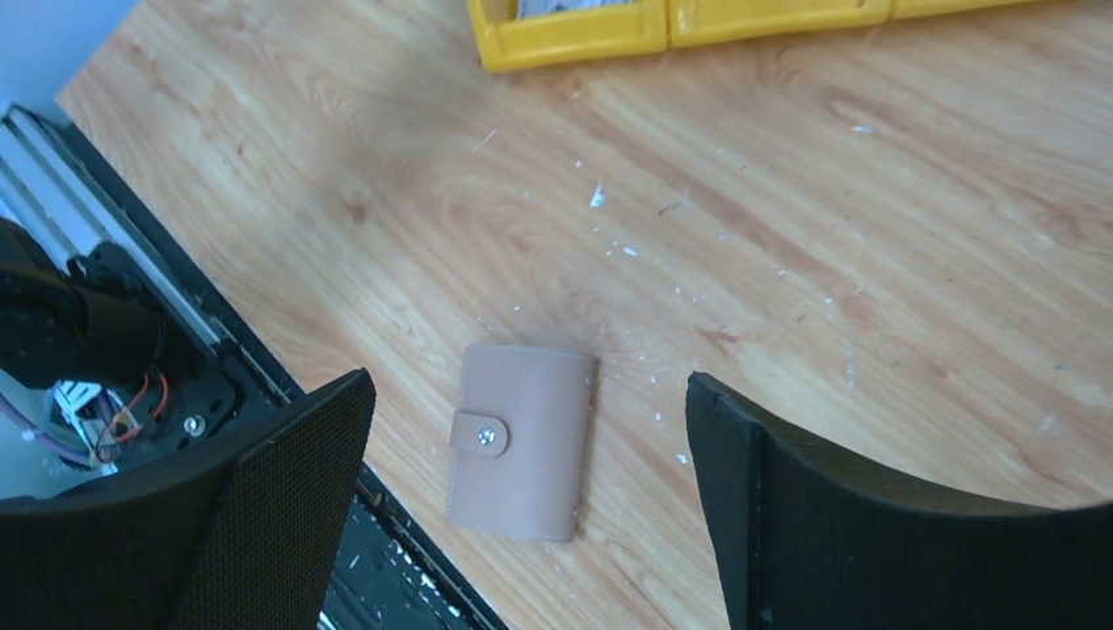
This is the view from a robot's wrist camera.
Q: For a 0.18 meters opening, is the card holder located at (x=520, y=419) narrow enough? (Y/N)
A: Y
